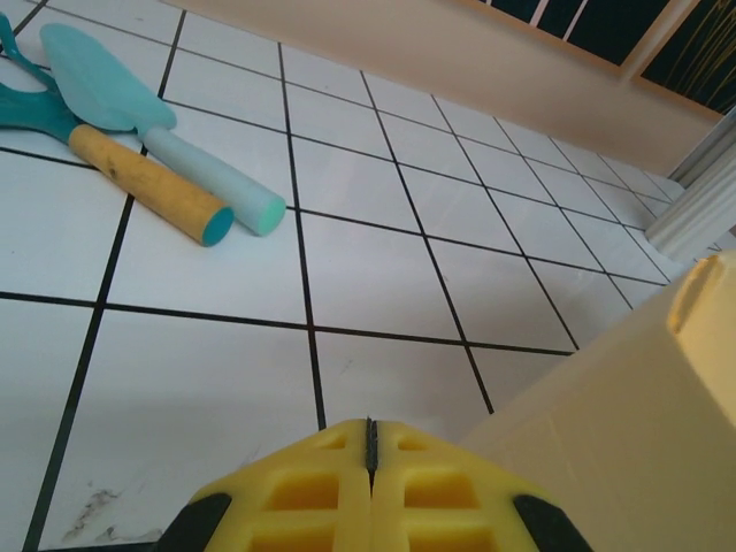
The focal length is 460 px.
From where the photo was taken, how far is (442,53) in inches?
22.93

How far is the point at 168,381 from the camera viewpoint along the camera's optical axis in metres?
0.192

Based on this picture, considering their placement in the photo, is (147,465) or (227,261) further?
(227,261)

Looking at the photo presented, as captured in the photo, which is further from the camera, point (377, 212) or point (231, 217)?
point (377, 212)

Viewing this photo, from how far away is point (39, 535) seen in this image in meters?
0.142

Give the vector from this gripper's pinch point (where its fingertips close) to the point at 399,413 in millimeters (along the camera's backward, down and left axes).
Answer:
(-132, 33, -15)

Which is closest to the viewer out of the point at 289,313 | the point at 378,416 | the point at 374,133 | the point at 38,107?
the point at 378,416

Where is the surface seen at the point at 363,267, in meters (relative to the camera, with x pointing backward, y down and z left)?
(-0.294, -0.007, 0.001)

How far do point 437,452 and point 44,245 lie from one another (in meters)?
0.219

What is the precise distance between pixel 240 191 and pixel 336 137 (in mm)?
167

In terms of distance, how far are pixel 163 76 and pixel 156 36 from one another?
75 millimetres

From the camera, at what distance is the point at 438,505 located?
7.2cm

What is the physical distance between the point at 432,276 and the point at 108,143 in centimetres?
21.4

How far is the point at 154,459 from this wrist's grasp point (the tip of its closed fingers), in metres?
0.115

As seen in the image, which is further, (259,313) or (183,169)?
(183,169)

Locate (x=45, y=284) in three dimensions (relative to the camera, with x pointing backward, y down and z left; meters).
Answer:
(-0.200, 0.003, 0.142)

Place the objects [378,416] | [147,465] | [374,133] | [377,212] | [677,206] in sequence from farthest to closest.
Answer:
[677,206] → [374,133] → [377,212] → [378,416] → [147,465]

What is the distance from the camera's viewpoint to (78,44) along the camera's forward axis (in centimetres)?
29.1

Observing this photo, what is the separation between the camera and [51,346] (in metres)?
0.182

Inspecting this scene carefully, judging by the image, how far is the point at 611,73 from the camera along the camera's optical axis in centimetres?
64.9

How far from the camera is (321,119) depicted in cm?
41.6

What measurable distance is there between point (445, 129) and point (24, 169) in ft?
1.336

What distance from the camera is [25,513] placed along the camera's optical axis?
0.472ft

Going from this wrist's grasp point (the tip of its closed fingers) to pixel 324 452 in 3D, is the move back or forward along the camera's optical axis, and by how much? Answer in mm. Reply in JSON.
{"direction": "back", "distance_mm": 18}

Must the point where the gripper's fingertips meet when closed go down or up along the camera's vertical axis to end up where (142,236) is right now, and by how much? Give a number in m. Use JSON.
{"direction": "up", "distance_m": 0.057}

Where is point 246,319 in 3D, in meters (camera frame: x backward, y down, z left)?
(-0.230, 0.020, 0.060)

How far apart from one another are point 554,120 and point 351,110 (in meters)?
0.385
